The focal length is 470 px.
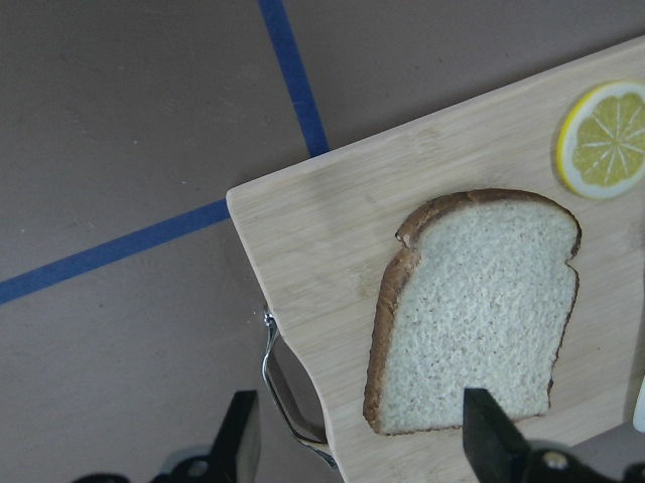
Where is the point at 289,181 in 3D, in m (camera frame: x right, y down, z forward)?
(-0.015, -0.027, 0.207)

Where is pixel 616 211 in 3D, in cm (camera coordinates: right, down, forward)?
(15.4, -1.6, 24.7)

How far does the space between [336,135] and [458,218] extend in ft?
0.225

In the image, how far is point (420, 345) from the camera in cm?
23.9

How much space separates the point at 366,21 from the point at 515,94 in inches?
2.97

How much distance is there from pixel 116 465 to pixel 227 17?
0.238 m

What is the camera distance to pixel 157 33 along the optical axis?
19.1cm

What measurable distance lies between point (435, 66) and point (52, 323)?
21.8 cm

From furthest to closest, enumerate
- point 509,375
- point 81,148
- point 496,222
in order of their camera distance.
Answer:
point 509,375 > point 496,222 > point 81,148

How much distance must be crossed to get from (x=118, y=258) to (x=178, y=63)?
0.303 ft

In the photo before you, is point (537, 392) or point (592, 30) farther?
point (537, 392)

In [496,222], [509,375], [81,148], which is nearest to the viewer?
[81,148]

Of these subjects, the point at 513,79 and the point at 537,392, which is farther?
the point at 537,392

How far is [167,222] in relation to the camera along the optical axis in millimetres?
218

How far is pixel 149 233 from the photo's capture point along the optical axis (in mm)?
218

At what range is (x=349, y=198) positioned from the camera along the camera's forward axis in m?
0.216

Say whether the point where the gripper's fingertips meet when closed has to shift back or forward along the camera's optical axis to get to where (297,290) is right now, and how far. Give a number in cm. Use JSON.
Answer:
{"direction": "forward", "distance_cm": 6.6}

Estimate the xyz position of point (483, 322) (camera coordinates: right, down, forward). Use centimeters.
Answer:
(8.1, 4.2, 24.0)

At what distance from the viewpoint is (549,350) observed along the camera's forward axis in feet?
0.830

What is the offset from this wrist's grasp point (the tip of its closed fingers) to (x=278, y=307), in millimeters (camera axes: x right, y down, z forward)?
(-34, -26, 66)

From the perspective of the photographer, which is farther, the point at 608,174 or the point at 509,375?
the point at 509,375

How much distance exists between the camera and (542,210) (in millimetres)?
221

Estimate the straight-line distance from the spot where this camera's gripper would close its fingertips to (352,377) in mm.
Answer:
93

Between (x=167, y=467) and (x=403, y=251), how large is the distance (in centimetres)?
18.1

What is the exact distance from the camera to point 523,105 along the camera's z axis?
216 millimetres

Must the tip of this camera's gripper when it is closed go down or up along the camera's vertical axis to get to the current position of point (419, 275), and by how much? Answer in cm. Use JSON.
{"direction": "up", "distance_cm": 4.2}

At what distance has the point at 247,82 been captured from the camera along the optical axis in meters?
0.204
